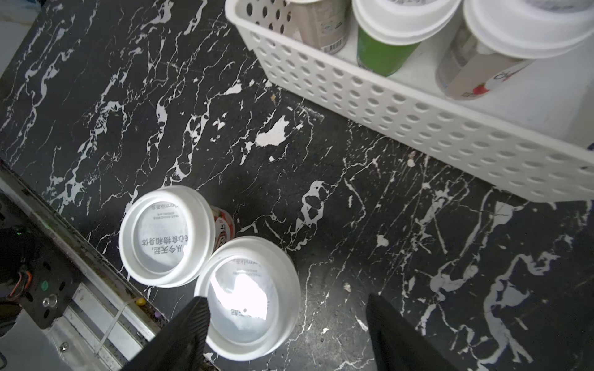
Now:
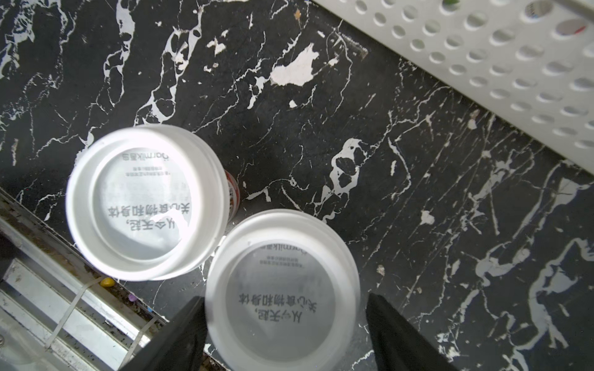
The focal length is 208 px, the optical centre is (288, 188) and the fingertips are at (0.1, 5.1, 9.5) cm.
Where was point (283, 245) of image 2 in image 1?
[247, 261]
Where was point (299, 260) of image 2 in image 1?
[258, 271]
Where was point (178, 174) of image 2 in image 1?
[183, 216]
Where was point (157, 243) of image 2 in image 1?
[169, 262]
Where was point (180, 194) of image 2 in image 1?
[184, 229]
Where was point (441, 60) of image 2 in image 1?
[371, 121]
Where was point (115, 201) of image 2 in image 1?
[146, 235]
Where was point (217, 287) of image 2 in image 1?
[201, 289]
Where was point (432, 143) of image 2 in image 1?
[379, 180]
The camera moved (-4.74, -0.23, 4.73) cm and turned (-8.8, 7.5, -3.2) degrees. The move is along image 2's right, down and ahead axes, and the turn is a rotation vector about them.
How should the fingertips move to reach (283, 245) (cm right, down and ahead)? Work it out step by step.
Same point in image 1: (247, 261)
Lens distortion: small
Corrected for the turn = (247, 261) rotated by (8.8, -7.5, 3.2) degrees = (217, 225)
Shift in x = 217 - 283 = -66 px
Pixels from centre = 217 - 288 = -71 px
Depth = (focal length * move right - pixels from centre * move ahead) / shift = (208 * (-4.74) - (-71) * 4.73) / (-66) = (-985.92 - (-335.83)) / (-66) = -650.09 / (-66) = 9.8 cm
Right of the camera = (x - centre x) * depth / focal length = (283 - 288) * 9.8 / 208 = -0.2 cm
Down from the camera = (y - centre y) * depth / focal length = (245 - 188) * 9.8 / 208 = 2.7 cm
From the fingertips = (right, down, depth) - fingertips = (-0.2, 2.7, 9.8) - (0.1, 5.1, 9.5) = (-0.3, -2.4, 0.3) cm
Would closing now pinch that exact spot? no
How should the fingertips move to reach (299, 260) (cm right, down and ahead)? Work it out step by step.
Same point in image 1: (258, 271)
Lens distortion: small
Corrected for the turn = (258, 271) rotated by (8.8, -7.5, 3.2) degrees = (228, 235)
Shift in x = 228 - 299 = -71 px
Pixels from centre = 228 - 288 = -60 px
Depth = (focal length * move right - pixels from centre * move ahead) / shift = (208 * (-4.74) - (-60) * 4.73) / (-71) = (-985.92 - (-283.8)) / (-71) = -702.12 / (-71) = 9.9 cm
Right of the camera ≈ 0.5 cm
Down from the camera ≈ 3.2 cm
From the fingertips = (right, down, depth) - fingertips = (0.5, 3.2, 9.9) - (0.1, 5.1, 9.5) = (0.4, -1.9, 0.4) cm
Would closing now pinch that exact spot? maybe
